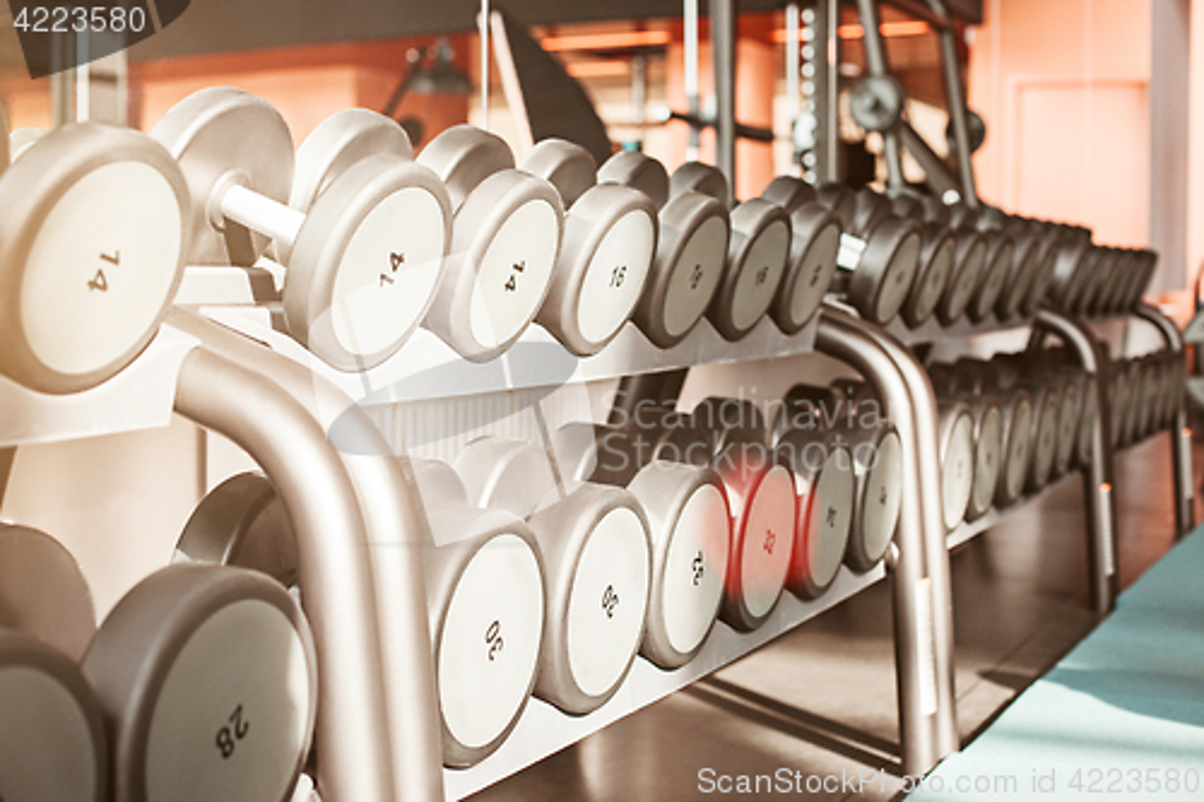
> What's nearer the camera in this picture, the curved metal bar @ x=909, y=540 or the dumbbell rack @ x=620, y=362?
The dumbbell rack
